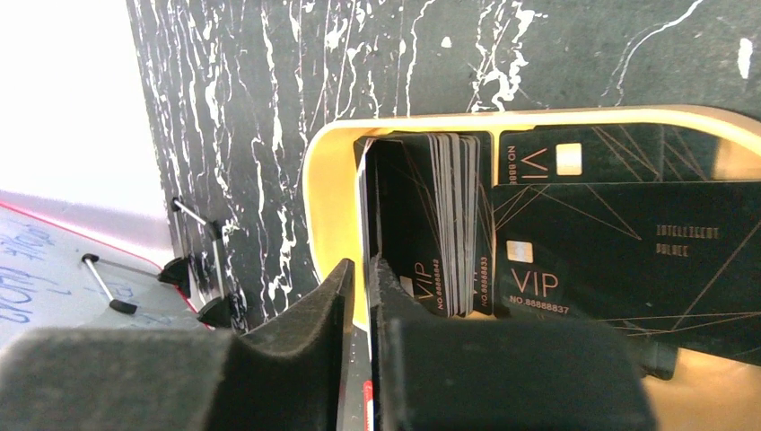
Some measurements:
Right now, the dark VIP credit card at (633, 256) is 93 mm from the gripper tips.
